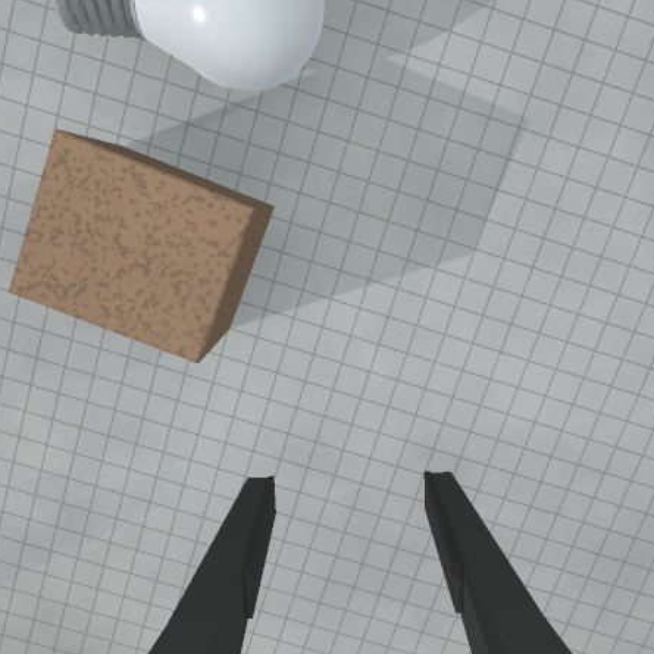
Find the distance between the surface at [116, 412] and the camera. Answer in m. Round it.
approx. 0.25m
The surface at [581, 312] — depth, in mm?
approx. 232mm
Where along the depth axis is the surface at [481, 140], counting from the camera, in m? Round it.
approx. 0.22m
